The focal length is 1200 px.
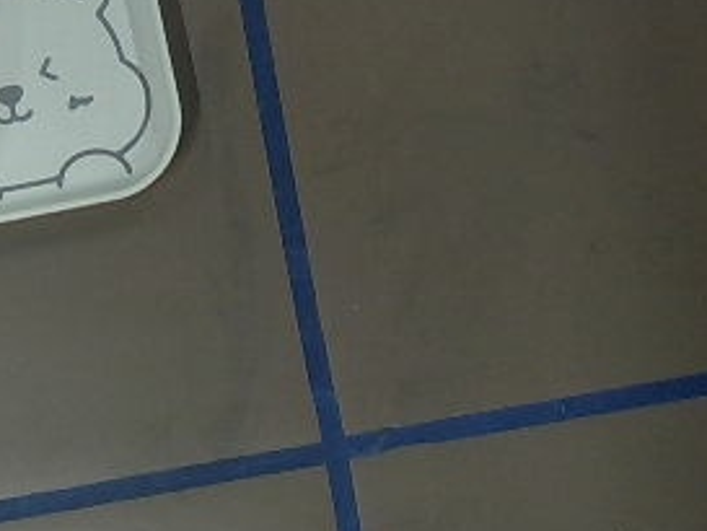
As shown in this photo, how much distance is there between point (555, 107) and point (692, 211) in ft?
0.241

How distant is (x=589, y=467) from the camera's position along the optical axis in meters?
0.519

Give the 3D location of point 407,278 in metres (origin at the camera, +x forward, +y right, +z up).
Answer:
(0.519, 0.023, -0.006)

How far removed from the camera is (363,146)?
1.703ft

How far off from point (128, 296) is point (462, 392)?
15.0 centimetres

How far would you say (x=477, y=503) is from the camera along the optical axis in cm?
51.9

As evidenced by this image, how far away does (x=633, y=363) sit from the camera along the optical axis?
20.46 inches

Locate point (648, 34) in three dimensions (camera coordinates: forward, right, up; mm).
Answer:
(520, 124, 97)

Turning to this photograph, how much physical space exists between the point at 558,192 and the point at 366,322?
0.323 feet

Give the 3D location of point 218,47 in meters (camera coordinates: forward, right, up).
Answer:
(0.518, -0.057, 0.092)

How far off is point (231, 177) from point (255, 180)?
0.033 ft

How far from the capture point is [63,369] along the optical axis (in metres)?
0.514

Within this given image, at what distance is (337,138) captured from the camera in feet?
1.702

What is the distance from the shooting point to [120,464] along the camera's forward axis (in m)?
0.514

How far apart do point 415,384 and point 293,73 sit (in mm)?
142

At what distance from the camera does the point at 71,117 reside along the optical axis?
0.515m

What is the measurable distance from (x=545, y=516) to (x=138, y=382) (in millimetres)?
186

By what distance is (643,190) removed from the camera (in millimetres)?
520
